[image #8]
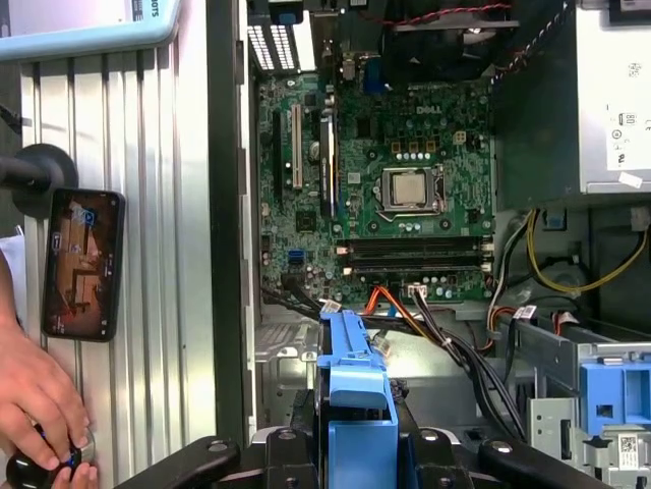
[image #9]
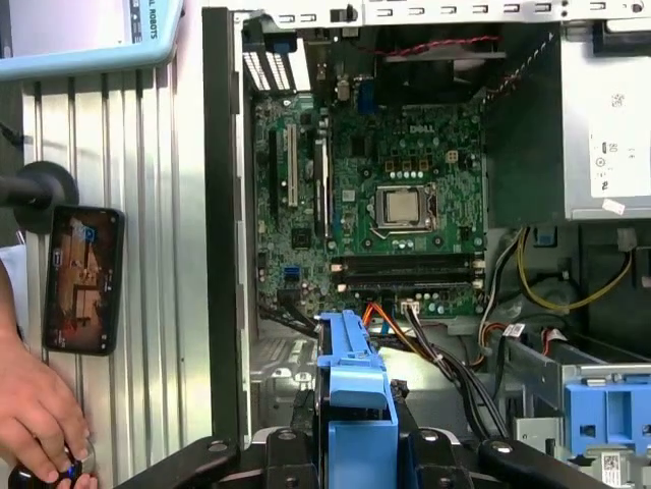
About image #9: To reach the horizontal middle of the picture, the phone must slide right.
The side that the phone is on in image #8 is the left.
